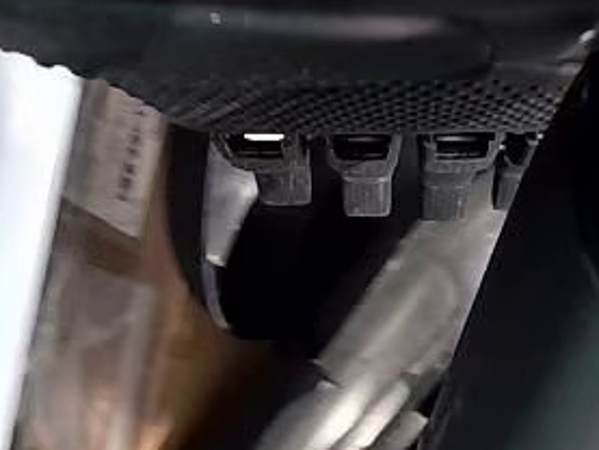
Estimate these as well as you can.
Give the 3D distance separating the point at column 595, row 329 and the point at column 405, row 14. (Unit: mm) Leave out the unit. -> 32
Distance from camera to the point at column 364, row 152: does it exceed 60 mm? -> Yep
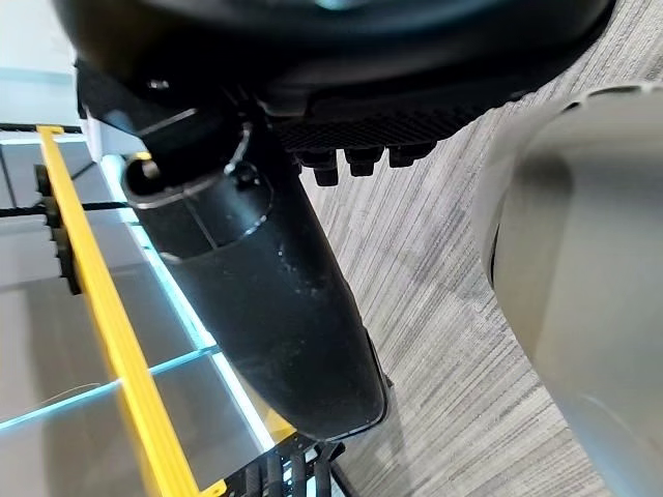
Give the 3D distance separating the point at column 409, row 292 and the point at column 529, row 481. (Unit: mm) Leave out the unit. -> 470
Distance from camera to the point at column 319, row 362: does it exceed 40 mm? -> Yep
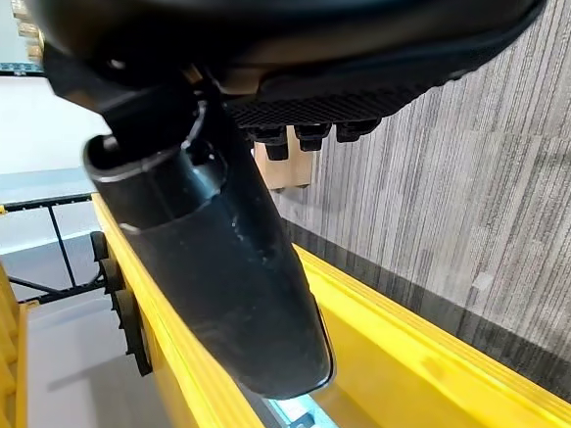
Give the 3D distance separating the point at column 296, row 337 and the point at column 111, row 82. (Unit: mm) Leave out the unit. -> 72
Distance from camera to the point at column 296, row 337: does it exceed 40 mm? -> Yep
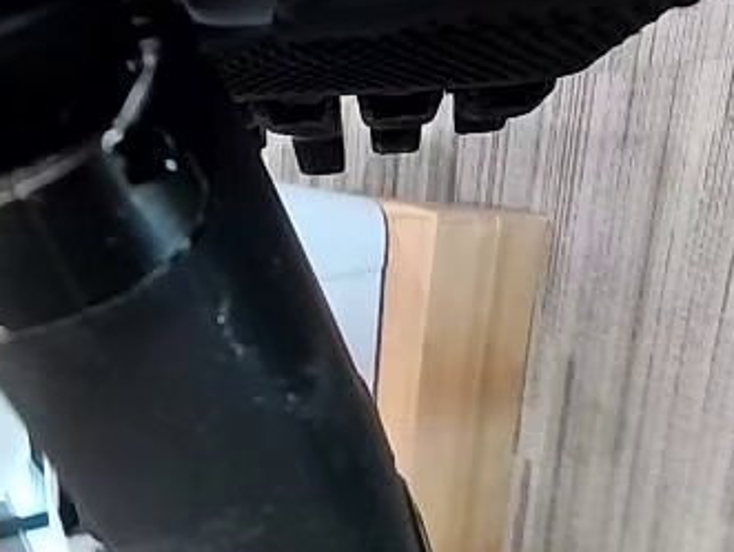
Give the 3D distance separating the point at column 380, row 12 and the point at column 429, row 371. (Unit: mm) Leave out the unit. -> 699
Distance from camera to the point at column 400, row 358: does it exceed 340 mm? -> Yep
